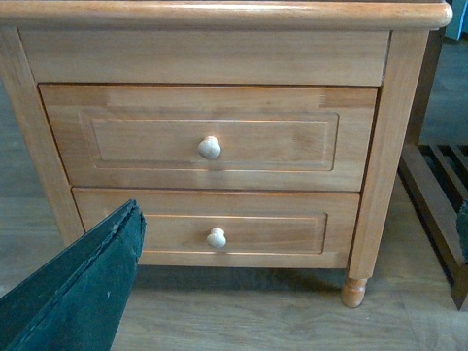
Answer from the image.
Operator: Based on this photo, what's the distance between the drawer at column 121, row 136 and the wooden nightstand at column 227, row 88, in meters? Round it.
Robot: 0.14 m
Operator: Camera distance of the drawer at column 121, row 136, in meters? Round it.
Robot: 0.45 m
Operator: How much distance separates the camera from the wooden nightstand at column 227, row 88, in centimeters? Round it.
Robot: 42 cm
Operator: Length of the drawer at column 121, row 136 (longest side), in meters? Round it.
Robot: 0.37 m
